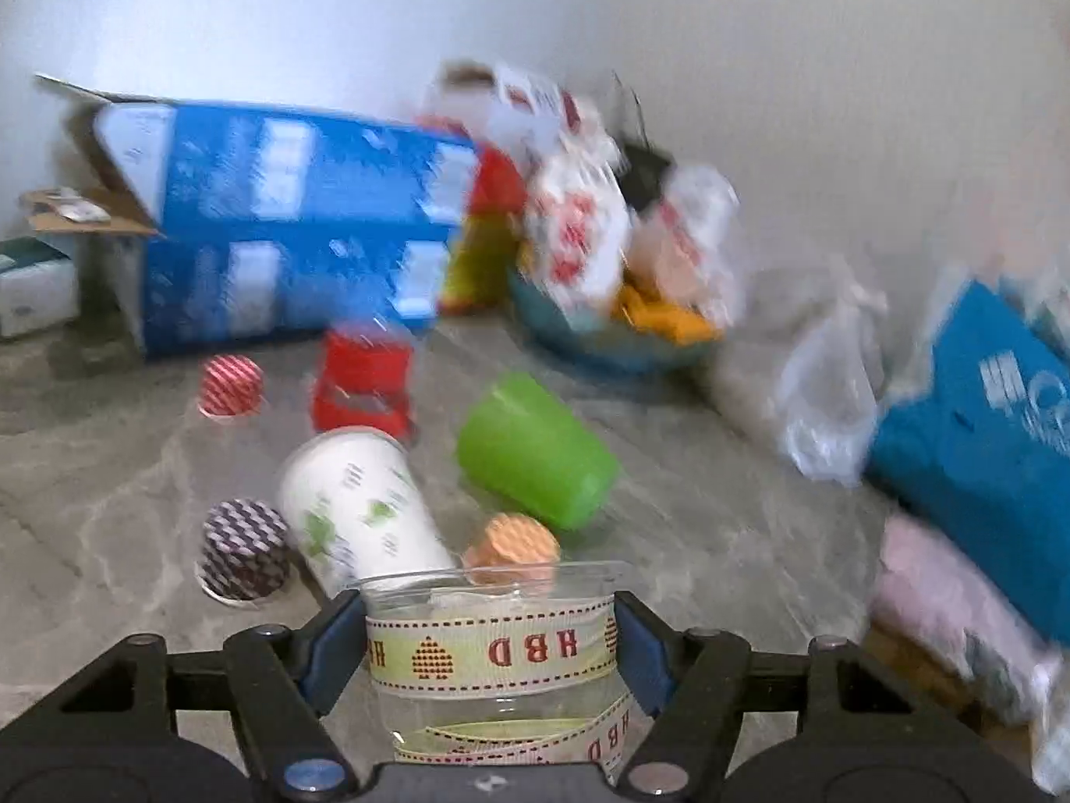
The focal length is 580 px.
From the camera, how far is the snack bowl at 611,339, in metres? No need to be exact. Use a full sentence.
Seen from the camera, the snack bowl at 611,339 lies at a depth of 0.55 m.

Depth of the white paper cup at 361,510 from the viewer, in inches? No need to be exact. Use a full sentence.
The white paper cup at 361,510 sits 9 in from the camera.

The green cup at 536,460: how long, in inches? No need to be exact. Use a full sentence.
The estimated length of the green cup at 536,460 is 4 in.

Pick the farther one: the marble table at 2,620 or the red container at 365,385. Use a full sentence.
Checking the marble table at 2,620 against the red container at 365,385, the farther from the camera turns out to be the red container.

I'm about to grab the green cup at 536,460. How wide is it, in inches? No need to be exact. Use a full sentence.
The green cup at 536,460 is roughly 3 in across.

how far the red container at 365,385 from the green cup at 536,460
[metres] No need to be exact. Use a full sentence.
The estimated distance from the green cup at 536,460 to the red container at 365,385 is 0.12 m.

